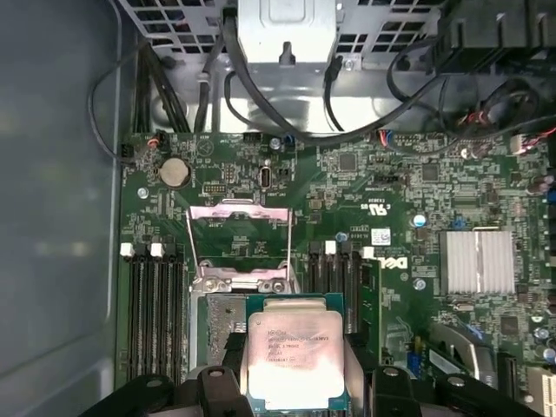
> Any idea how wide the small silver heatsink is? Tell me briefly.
Around 4.6 centimeters across.
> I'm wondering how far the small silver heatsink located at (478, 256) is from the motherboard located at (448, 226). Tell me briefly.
Straight line: 2.7 centimeters.
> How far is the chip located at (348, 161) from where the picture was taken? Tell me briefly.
Maybe 24.5 centimeters.
